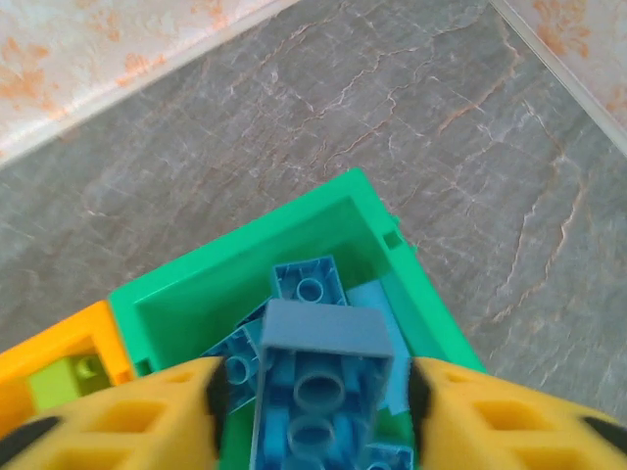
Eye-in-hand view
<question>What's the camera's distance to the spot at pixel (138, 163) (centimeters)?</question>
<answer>The spot at pixel (138, 163) sits about 26.0 cm away.</answer>
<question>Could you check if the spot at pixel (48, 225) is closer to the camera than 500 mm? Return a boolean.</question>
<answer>True</answer>
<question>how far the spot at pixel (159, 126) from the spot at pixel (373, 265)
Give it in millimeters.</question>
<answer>I get 182 mm.</answer>
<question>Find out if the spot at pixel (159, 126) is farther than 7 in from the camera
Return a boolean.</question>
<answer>True</answer>
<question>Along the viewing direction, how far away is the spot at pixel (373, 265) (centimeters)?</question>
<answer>Its depth is about 19.0 cm.</answer>
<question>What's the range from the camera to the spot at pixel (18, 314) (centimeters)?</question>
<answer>Estimated at 24.1 cm.</answer>
